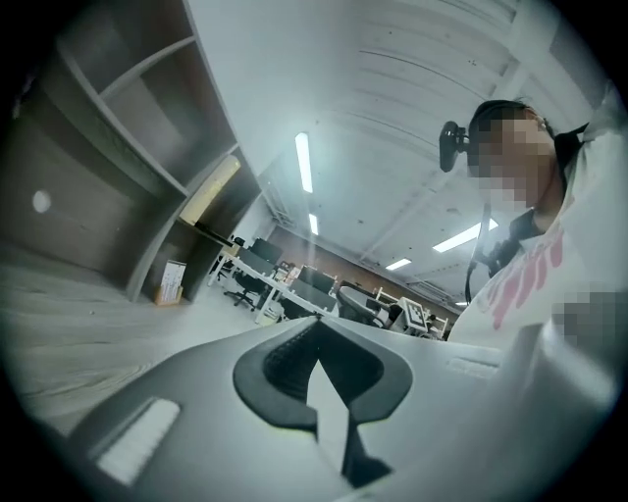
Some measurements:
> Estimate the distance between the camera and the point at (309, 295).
2.39 m
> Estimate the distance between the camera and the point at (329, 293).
2.42 m
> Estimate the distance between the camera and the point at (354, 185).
2.54 m
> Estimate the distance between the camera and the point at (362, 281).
4.88 m
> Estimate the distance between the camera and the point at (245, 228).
4.34 m
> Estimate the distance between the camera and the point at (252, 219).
4.49 m
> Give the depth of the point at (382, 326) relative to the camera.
0.24 m
